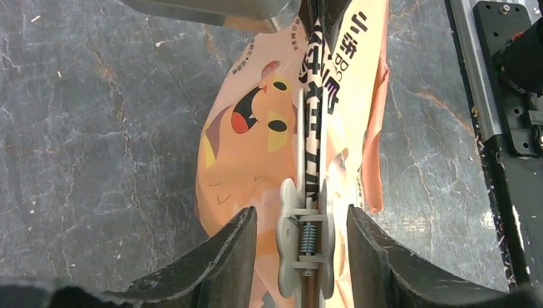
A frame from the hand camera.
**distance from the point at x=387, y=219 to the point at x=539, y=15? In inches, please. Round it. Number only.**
14

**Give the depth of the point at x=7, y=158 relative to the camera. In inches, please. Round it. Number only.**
12

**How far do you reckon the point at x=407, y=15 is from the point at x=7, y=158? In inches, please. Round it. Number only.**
17

